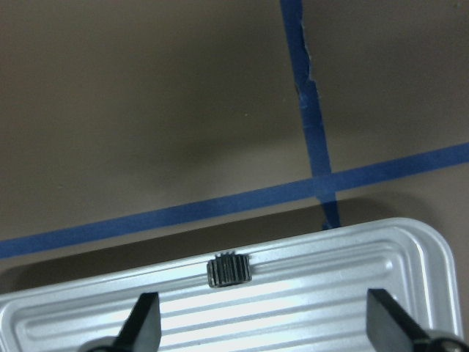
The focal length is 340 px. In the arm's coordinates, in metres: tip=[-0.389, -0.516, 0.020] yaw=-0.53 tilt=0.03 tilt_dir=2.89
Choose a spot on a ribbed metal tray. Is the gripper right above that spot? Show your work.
Ribbed metal tray: pixel (302, 303)
Going straight down, the gripper lands at: (259, 278)
Offset right in the image: about 0.023 m
Offset up in the image: about -0.016 m
Image right, in the arm's axes = (cos(yaw), sin(yaw)) = (cos(-0.53), sin(-0.53)) = (0.863, -0.506)
Image up, in the arm's axes = (-sin(yaw), cos(yaw)) = (0.506, 0.863)
Move = offset right * image right + offset up * image up = 0.023 * (0.863, -0.506) + (-0.016) * (0.506, 0.863) = (0.012, -0.025) m
New position = tip + move = (-0.389, -0.516) + (0.012, -0.025) = (-0.377, -0.541) m
Distance to move = sqrt(0.012^2 + (-0.025)^2) = 0.028 m
Lined up (within 0.02 m)? 0.028 >= 0.02, so no
